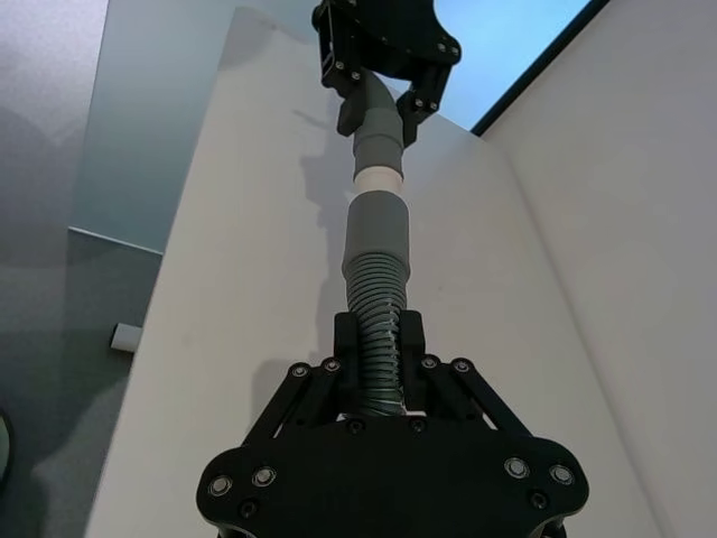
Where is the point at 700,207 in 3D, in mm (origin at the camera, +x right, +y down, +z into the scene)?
(411, -73, 527)

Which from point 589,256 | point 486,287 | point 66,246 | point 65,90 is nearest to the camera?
point 486,287

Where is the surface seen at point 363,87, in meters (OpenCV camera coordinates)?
(0.002, -0.102, 0.247)

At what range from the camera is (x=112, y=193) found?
114.3 centimetres

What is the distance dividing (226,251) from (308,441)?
0.257 metres

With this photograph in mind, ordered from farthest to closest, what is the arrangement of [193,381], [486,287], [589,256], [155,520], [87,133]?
[87,133], [589,256], [486,287], [193,381], [155,520]

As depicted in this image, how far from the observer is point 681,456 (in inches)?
18.30

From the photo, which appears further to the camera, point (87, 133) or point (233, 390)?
point (87, 133)

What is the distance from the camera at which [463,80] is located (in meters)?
0.867

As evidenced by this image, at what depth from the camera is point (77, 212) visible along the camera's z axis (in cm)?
120.1

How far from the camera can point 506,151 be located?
2.849 ft

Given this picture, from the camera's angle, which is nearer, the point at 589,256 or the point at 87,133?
the point at 589,256

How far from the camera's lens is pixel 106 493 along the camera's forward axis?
207 millimetres

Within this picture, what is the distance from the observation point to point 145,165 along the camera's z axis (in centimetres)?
106.7

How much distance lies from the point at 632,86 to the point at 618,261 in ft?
0.890

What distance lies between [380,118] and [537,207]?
59.7cm

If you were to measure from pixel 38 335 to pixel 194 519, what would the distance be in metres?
1.083

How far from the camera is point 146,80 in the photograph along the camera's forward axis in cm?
88.1

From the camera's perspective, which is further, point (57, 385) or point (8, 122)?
point (8, 122)

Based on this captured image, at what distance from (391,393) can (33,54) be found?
1973 mm

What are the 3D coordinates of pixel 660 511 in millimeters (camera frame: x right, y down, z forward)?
(307, 249, 446)

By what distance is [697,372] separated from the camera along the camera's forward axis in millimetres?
483

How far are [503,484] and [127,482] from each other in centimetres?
19.3
